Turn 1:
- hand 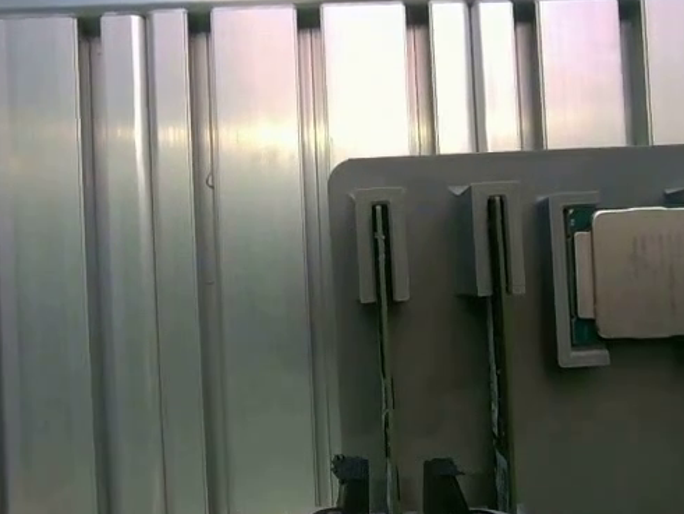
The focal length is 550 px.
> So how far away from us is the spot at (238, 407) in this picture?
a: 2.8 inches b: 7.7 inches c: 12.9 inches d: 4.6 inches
b
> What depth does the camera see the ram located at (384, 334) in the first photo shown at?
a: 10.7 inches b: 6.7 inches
b
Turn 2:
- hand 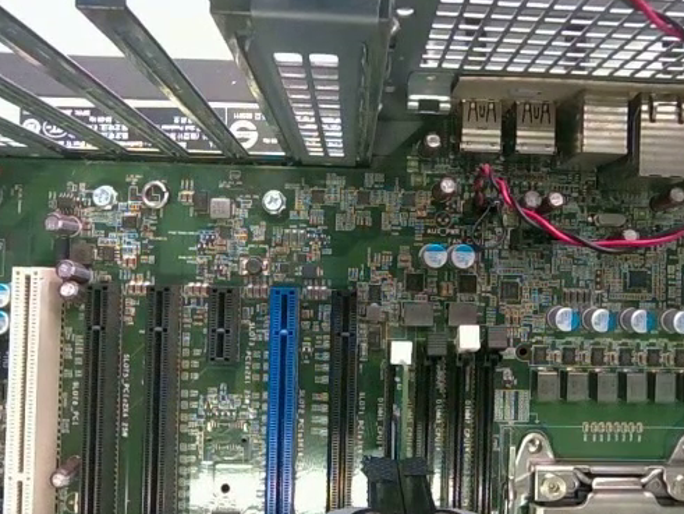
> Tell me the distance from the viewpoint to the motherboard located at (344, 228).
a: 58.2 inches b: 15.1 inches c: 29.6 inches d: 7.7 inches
d
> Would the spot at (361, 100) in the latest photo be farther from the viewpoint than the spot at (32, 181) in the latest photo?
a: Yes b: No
b
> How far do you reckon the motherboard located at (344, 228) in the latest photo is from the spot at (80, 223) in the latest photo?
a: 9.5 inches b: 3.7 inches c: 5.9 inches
b
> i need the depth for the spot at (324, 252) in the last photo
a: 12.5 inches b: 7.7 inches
b
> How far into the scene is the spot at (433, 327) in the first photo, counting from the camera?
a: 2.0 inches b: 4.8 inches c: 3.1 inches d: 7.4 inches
d
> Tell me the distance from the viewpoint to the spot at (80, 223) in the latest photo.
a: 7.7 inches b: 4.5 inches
a
